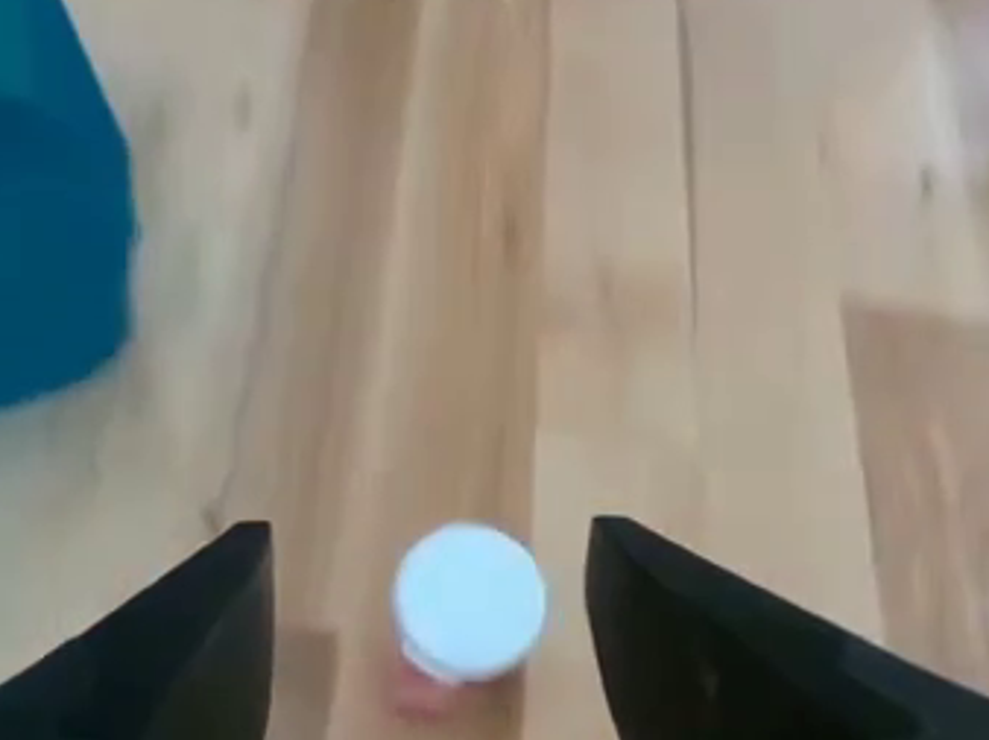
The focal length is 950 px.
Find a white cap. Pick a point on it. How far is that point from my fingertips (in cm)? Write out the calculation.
Where the fingertips would meet: at (443, 566), depth ~ 11.0 cm
White cap: at (469, 583), depth ~ 17.3 cm
Ahead = object depth - fingertip depth = 17.3 - 11.0 = 6.3 cm
Right of the fingertips ~ 1.1 cm
Down from the fingertips ~ 1.4 cm
Distance = sqrt(ahead**2 + right**2 + down**2) = sqrt(6.3**2 + 1.1**2 + 1.4**2) = 6.5 cm
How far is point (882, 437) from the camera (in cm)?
26.3
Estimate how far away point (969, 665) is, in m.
0.236
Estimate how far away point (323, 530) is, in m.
0.241
